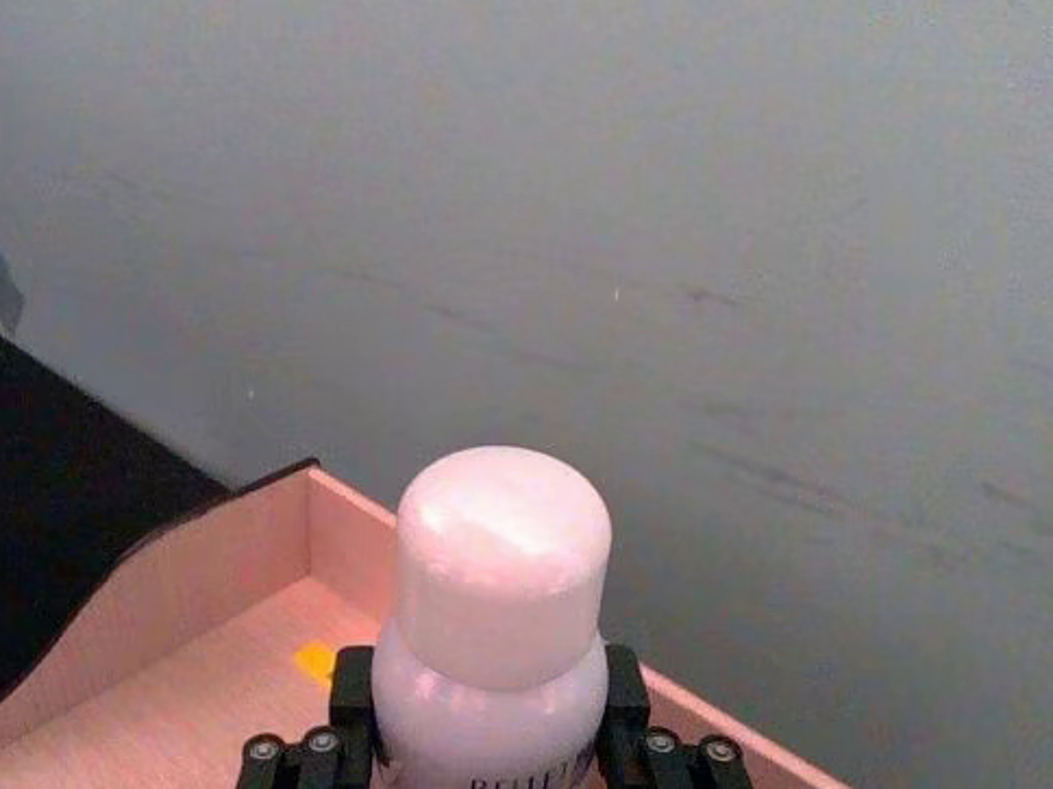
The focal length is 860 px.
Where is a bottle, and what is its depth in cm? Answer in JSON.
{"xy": [490, 653], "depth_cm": 12.9}
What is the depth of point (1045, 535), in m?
0.260
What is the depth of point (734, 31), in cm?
27.0
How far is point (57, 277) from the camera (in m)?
0.655
